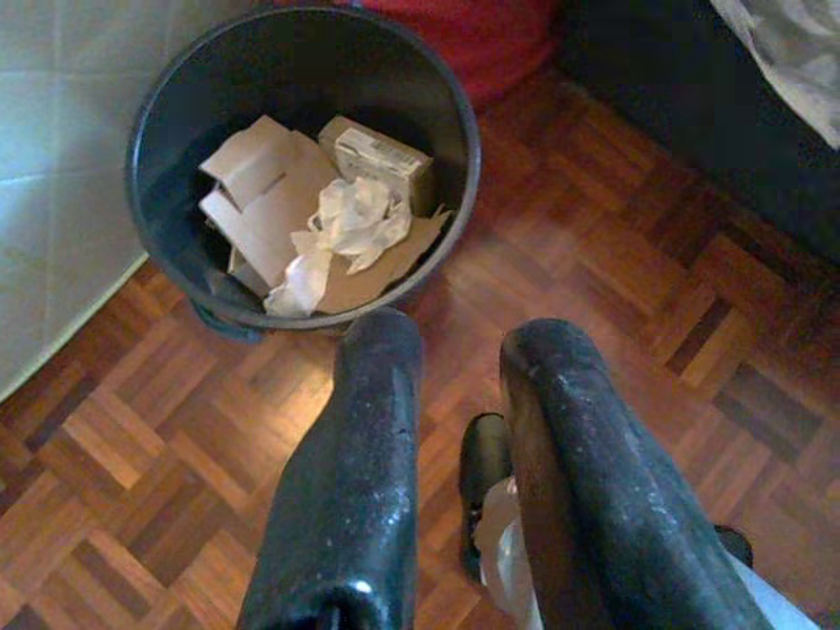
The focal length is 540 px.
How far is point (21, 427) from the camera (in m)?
0.671
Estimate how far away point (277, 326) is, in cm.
41.1
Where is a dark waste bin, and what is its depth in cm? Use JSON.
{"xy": [211, 91], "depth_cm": 50.0}
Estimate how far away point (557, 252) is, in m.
0.699
